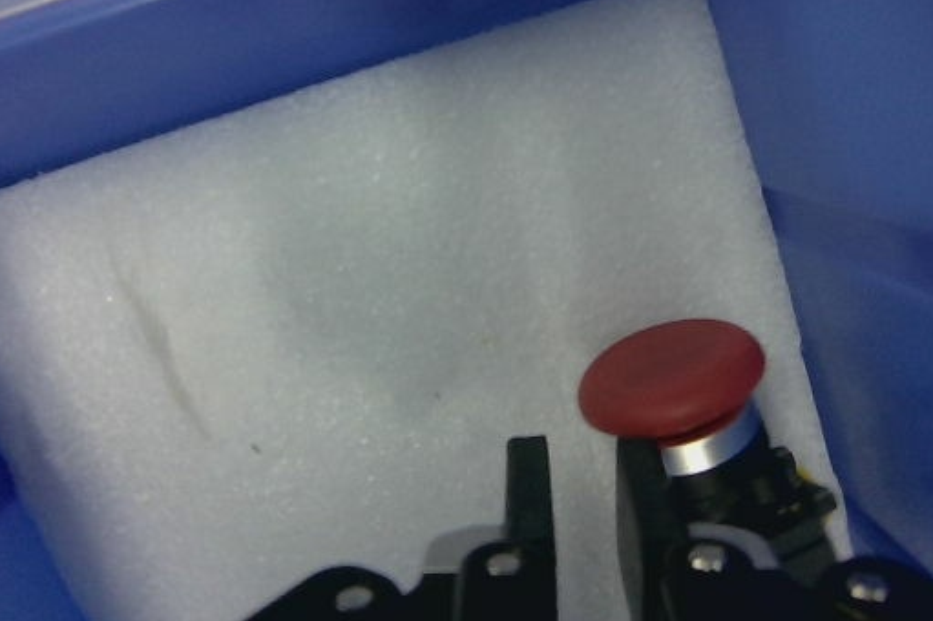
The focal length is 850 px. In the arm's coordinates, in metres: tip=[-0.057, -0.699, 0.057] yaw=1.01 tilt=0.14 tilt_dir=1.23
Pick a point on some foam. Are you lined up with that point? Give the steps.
Foam: pixel (258, 336)
Where the gripper would land: (552, 432)
Gap right in the picture ~ -0.064 m
Gap up in the picture ~ 0.026 m
Picture right, in the arm's axes = (cos(yaw), sin(yaw)) = (cos(1.01), sin(1.01)) = (0.532, 0.847)
Picture up, in the arm's axes = (-sin(yaw), cos(yaw)) = (-0.847, 0.532)
Move = gap right * picture right + gap up * picture up = -0.064 * (0.532, 0.847) + 0.026 * (-0.847, 0.532) = (-0.056, -0.040) m
Target = tip + move = (-0.057, -0.699) + (-0.056, -0.040) = (-0.113, -0.739) m
Distance to move = sqrt((-0.056)**2 + (-0.040)**2) = 0.069 m
Lined up (within 0.02 m)? 0.069 >= 0.02, so no
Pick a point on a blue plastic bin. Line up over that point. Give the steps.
Blue plastic bin: pixel (910, 53)
Where the gripper would land: (552, 432)
Gap right in the picture ~ 0.041 m
Gap up in the picture ~ 0.079 m
Picture right, in the arm's axes = (cos(yaw), sin(yaw)) = (cos(1.01), sin(1.01)) = (0.532, 0.847)
Picture up, in the arm's axes = (-sin(yaw), cos(yaw)) = (-0.847, 0.532)
Move = gap right * picture right + gap up * picture up = 0.041 * (0.532, 0.847) + 0.079 * (-0.847, 0.532) = (-0.045, 0.077) m
Target = tip + move = (-0.057, -0.699) + (-0.045, 0.077) = (-0.102, -0.622) m
Distance to move = sqrt((-0.045)**2 + 0.077**2) = 0.089 m
Lined up to begin with (within 0.02 m)? 0.089 >= 0.02, so no
